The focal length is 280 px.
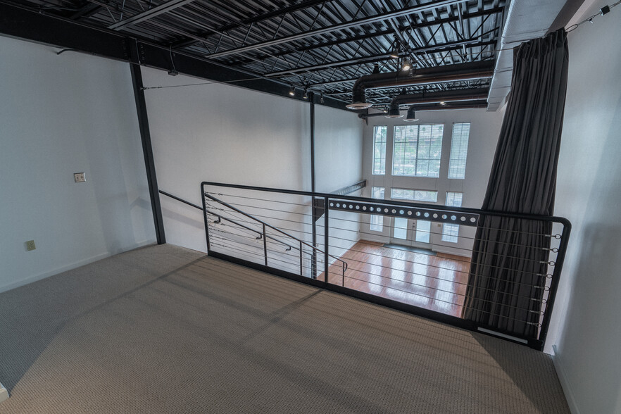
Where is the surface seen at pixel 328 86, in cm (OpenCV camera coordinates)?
(48, -318, 737)

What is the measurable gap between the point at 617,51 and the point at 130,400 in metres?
3.23

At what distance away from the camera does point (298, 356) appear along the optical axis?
6.00 ft

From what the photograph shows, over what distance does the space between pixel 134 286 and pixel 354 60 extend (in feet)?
14.1

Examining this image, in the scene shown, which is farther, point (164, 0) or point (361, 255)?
point (361, 255)

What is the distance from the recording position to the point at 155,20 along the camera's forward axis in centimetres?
321

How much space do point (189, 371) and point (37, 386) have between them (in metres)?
0.84

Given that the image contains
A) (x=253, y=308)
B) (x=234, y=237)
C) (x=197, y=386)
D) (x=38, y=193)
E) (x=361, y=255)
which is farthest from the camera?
(x=361, y=255)

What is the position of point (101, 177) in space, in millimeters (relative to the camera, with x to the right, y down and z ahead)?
(-2543, -365, 3387)

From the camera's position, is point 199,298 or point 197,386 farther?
point 199,298

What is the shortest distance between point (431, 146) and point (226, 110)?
786cm

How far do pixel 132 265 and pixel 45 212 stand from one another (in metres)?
1.01

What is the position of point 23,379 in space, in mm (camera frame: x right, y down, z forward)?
(-1721, 1032, 1667)

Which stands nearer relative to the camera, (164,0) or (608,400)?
(608,400)

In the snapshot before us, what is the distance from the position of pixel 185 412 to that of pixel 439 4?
367cm

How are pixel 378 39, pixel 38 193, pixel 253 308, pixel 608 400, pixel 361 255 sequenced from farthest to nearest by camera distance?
1. pixel 361 255
2. pixel 378 39
3. pixel 38 193
4. pixel 253 308
5. pixel 608 400

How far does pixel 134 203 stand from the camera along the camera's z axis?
3779mm

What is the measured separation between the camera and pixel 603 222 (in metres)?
1.37

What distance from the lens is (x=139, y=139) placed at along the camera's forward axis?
3.75m

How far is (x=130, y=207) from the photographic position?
3.74m

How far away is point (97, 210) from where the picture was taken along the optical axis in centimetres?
339

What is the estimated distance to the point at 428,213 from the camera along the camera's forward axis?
221cm

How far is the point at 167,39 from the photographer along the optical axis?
379 centimetres
